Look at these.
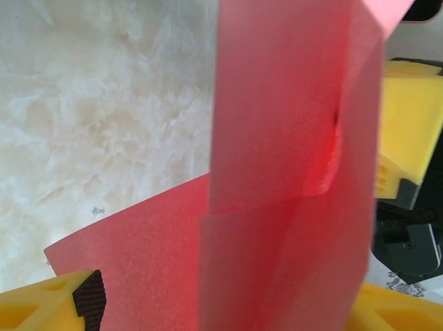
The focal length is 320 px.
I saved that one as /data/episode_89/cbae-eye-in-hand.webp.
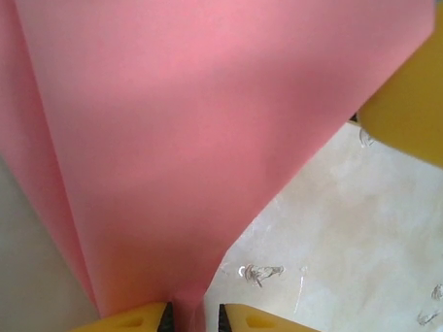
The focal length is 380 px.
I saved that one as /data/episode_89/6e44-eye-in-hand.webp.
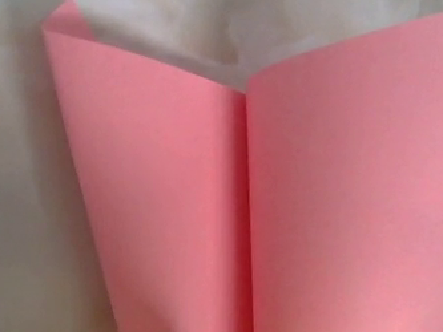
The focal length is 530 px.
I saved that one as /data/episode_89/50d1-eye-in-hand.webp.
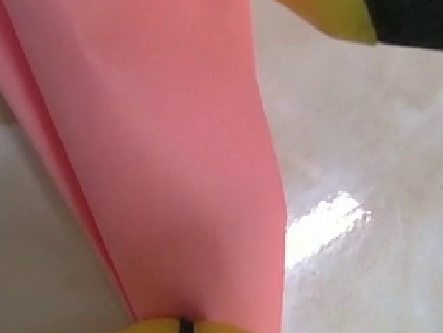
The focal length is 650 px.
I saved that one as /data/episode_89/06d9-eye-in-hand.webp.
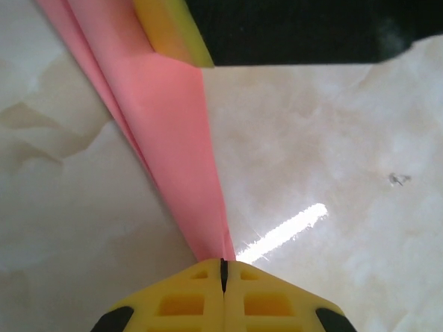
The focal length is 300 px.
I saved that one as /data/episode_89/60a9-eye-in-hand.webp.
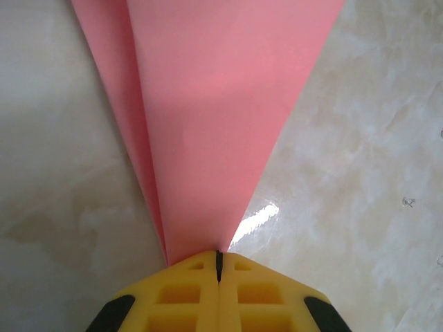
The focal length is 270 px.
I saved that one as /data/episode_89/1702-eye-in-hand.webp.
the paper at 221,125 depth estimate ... 3.6 in
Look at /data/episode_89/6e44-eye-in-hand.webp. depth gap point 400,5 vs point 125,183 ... 1.1 in
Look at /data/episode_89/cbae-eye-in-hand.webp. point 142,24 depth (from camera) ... 11.9 in
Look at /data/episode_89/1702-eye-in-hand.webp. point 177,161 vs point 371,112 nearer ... point 177,161
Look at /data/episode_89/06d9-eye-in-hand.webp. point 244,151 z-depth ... 3.8 in
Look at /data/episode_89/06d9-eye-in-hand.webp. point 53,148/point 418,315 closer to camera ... point 53,148
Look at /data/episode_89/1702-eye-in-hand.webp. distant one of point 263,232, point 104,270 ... point 263,232
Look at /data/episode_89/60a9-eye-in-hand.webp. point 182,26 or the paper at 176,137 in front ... point 182,26
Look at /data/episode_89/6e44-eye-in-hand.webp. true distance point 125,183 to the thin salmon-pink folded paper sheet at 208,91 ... 1.1 in
